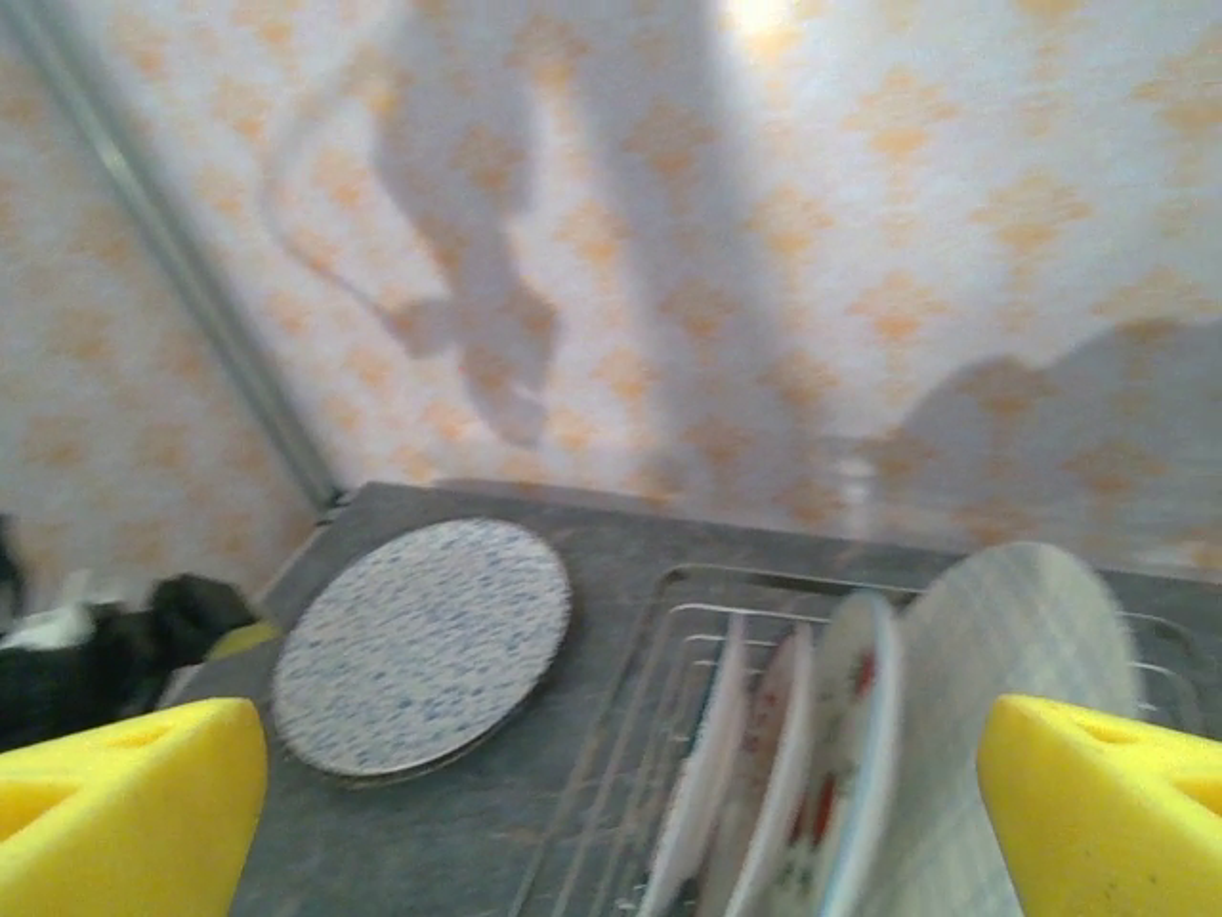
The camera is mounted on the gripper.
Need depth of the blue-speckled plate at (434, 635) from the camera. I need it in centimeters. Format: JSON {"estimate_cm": 62.6}
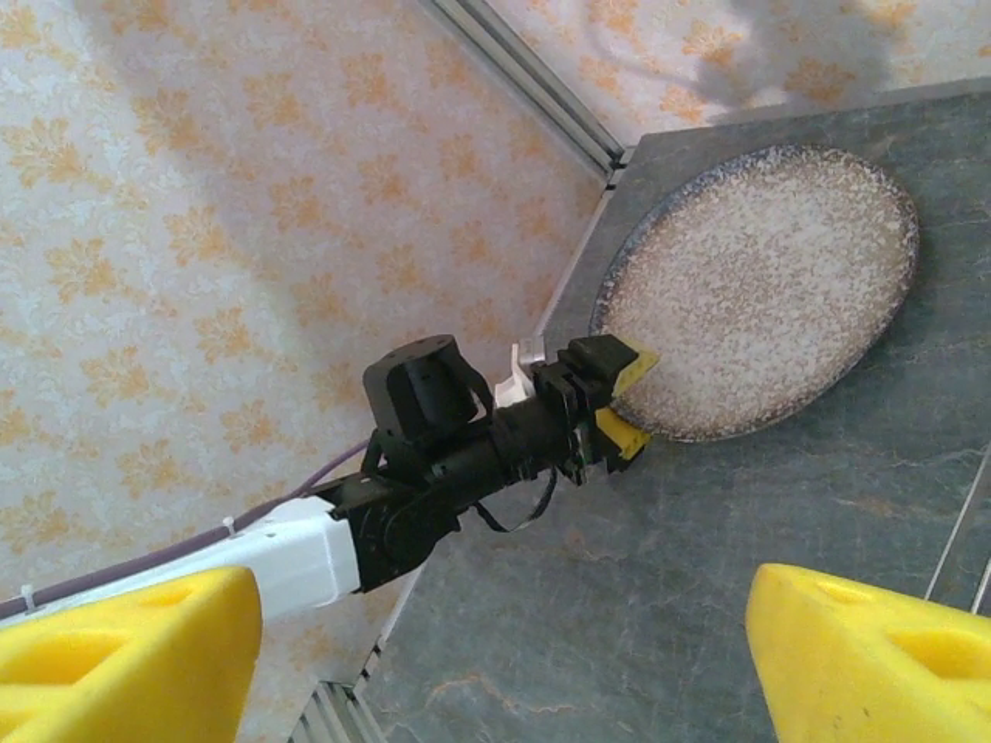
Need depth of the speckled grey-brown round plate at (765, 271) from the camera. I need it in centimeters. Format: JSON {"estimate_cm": 48.9}
